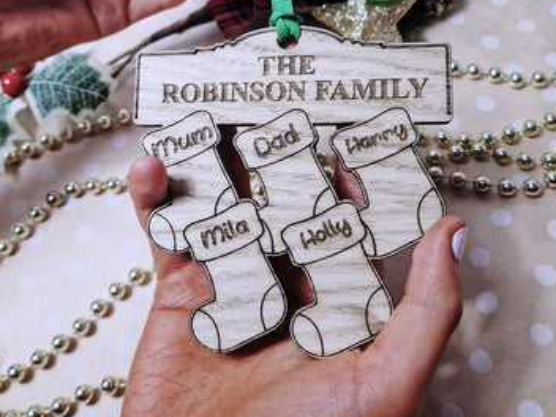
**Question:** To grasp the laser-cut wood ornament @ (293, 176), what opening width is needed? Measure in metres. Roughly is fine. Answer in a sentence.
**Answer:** That'd be about 0.09 meters.

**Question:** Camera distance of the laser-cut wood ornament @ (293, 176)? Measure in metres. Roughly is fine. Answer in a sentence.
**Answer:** Its depth is about 0.25 meters.

